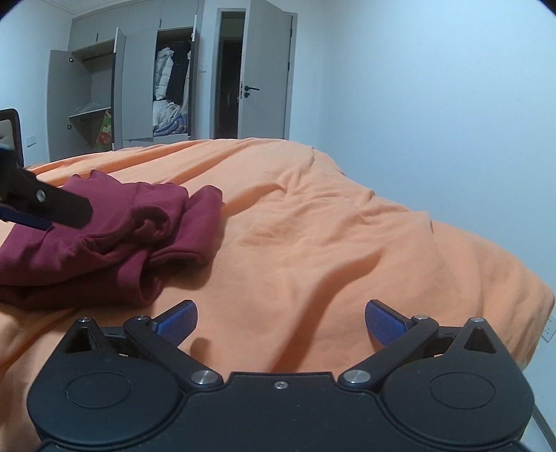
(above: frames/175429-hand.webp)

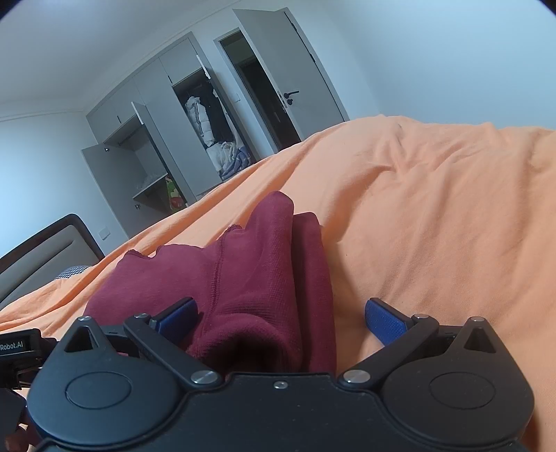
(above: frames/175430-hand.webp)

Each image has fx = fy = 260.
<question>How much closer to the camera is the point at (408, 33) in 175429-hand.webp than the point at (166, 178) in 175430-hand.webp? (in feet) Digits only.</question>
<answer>5.8</answer>
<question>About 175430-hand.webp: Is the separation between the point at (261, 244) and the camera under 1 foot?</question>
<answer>yes</answer>
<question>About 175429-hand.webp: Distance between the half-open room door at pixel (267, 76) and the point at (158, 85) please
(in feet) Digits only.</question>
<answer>4.2</answer>
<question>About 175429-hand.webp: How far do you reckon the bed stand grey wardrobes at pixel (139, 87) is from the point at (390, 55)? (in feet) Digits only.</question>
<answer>8.5</answer>
